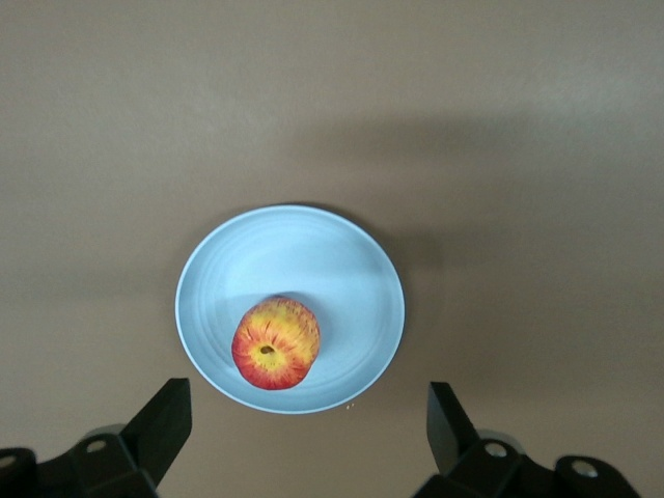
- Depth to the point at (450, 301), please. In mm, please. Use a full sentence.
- Seen from the camera, the point at (450, 301) lies at a depth of 376 mm.
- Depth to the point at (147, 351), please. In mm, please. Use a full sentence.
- The camera is separated from the point at (147, 351) by 386 mm.
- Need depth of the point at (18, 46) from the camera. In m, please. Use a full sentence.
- Along the camera's viewing axis, the point at (18, 46) is 0.308 m out.
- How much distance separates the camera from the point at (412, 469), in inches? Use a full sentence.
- Looking through the camera, the point at (412, 469) is about 17.0 in away.
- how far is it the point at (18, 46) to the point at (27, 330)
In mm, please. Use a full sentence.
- The real-world distance between the point at (18, 46) and the point at (27, 330) is approximately 247 mm.
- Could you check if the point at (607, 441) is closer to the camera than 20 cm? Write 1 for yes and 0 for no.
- 0
